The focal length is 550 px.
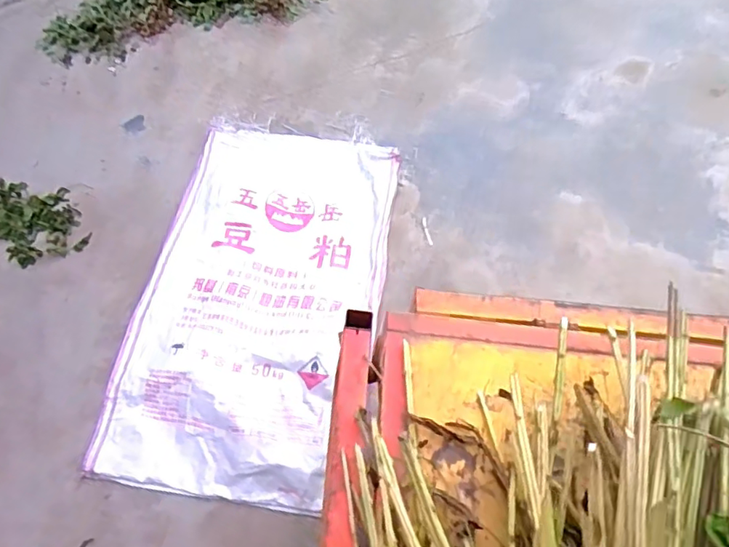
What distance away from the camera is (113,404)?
127.3 cm

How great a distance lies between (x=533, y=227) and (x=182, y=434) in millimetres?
1064

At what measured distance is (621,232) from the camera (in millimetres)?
1665

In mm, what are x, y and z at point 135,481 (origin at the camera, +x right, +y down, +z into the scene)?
(-516, 469, 1208)

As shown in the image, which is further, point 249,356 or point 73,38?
point 73,38

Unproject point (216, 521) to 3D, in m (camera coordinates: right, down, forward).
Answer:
(-0.320, 0.535, 1.169)

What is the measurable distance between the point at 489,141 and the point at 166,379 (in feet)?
3.777

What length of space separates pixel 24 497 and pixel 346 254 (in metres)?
0.947

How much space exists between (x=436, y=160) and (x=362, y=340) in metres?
1.001

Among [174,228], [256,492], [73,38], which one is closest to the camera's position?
[256,492]

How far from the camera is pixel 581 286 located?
4.931 ft

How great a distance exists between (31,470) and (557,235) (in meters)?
1.430

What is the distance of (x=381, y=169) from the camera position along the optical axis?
1629 mm

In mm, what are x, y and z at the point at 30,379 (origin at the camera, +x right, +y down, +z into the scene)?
(-797, 253, 1261)

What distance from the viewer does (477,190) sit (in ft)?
5.337

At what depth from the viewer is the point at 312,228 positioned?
154.1cm

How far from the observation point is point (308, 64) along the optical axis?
1.885m

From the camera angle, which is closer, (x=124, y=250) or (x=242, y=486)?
(x=242, y=486)

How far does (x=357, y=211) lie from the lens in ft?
5.123

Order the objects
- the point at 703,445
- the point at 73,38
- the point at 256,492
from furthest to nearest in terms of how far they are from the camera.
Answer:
the point at 73,38
the point at 256,492
the point at 703,445

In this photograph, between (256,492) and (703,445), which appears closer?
(703,445)

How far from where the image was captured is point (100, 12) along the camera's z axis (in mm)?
1855

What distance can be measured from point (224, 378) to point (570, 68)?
147.5 centimetres
